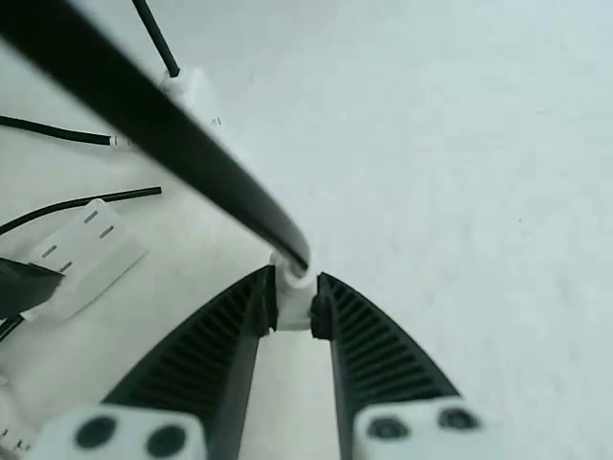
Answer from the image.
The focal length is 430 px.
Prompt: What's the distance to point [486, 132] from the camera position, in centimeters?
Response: Approximately 22.7 cm

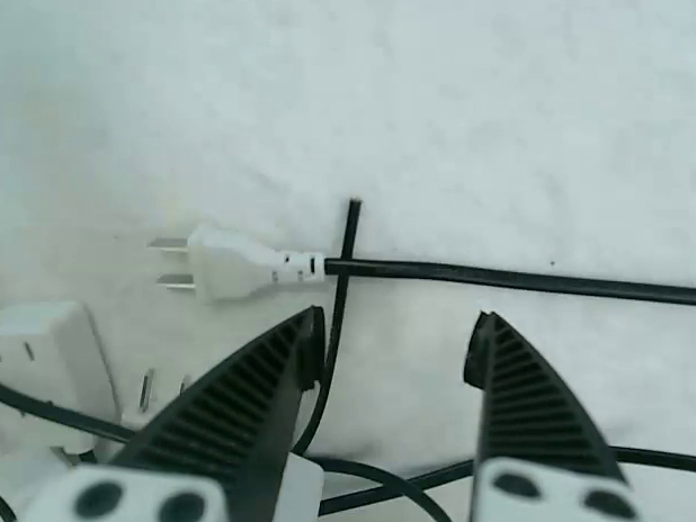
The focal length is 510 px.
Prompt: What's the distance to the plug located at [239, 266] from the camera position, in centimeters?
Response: Approximately 15.8 cm

